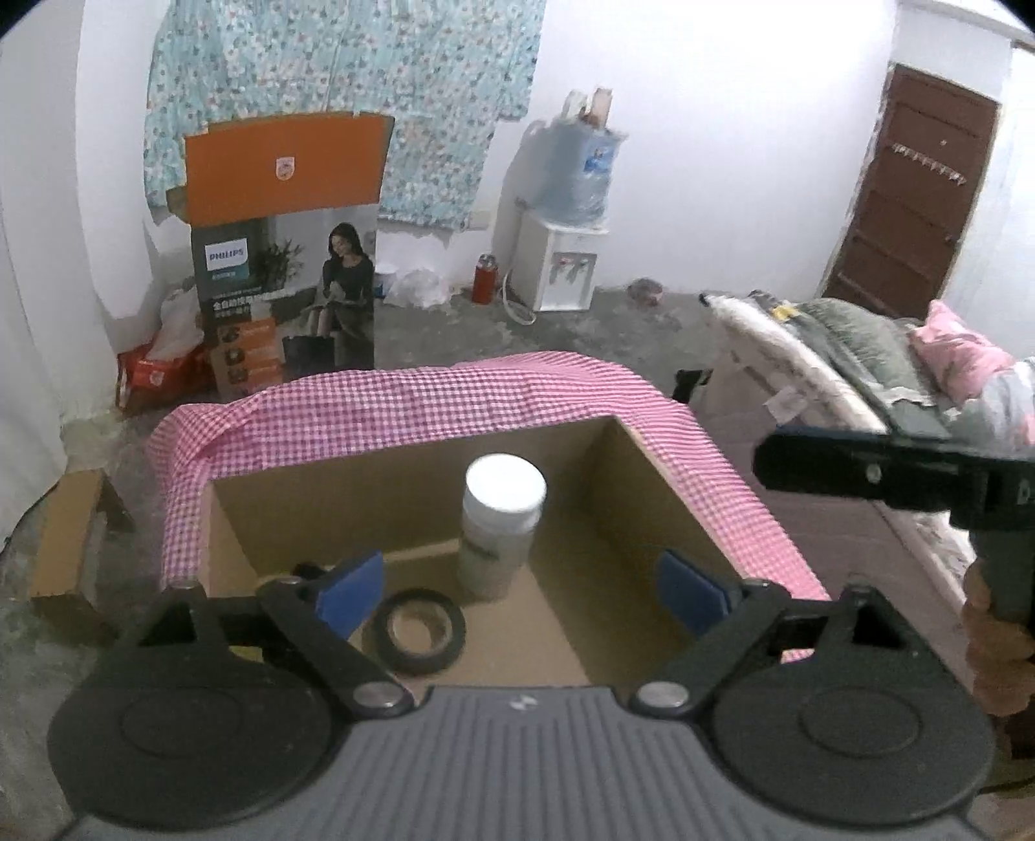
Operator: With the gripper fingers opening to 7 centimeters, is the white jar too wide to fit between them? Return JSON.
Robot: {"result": false}
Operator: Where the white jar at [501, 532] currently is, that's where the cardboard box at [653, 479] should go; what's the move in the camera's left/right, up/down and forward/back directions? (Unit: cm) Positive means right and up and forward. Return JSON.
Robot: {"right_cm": -10.9, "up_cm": -3.1, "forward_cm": -3.9}
